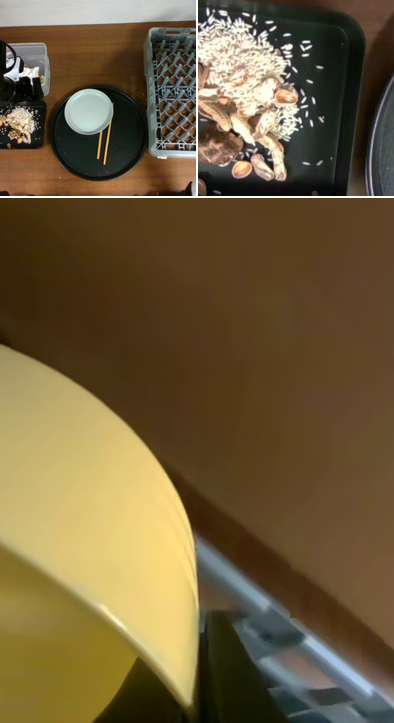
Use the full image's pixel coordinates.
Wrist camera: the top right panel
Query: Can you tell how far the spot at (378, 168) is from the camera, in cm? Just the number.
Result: 32.5
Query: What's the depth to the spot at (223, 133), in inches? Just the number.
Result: 12.2
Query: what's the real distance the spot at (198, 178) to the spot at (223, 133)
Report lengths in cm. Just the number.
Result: 5.8
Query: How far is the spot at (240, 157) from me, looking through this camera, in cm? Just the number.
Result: 33.2
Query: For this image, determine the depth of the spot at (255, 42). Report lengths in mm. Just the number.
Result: 311
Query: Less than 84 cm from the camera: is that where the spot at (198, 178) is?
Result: yes
